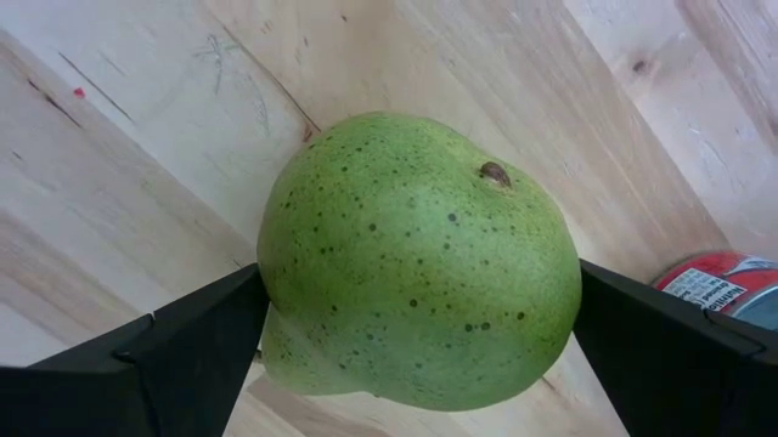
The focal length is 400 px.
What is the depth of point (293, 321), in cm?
9.0
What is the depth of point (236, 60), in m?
0.122
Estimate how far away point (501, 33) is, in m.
0.130
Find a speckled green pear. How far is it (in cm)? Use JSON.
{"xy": [419, 261], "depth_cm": 7.6}
